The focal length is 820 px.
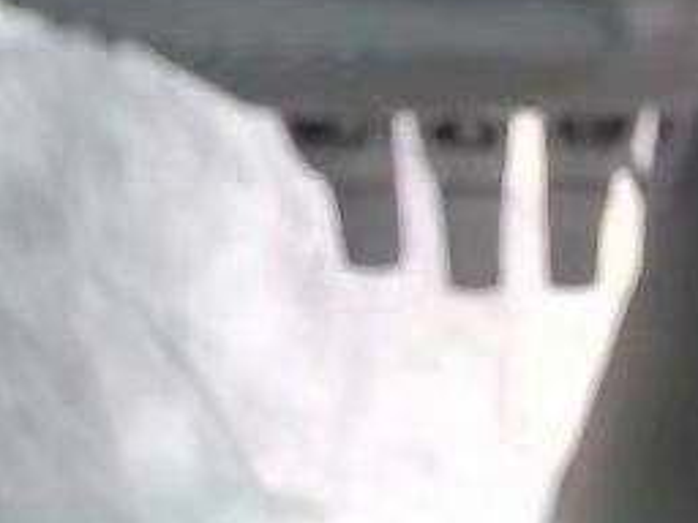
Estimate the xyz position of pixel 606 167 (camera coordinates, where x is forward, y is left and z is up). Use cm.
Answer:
(13.6, -4.3, 1.6)

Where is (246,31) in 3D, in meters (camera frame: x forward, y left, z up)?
(0.066, 0.007, 0.017)

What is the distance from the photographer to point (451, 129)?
0.427 ft

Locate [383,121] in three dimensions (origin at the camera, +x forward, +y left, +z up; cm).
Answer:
(12.5, -0.5, 2.0)

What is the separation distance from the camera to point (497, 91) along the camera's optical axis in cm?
8.0

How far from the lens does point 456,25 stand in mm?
64

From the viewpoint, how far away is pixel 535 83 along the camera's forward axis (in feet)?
0.249

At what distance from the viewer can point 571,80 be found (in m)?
0.073

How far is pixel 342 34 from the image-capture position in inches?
2.59

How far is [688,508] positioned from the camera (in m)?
0.056

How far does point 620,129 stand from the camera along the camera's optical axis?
0.120m

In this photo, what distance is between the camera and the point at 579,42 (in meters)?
0.065
